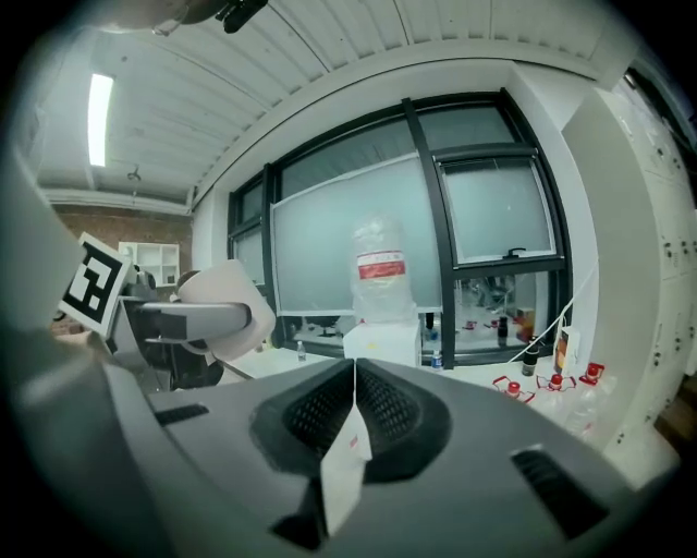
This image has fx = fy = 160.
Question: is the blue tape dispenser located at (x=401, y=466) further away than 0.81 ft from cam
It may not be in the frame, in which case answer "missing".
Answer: missing

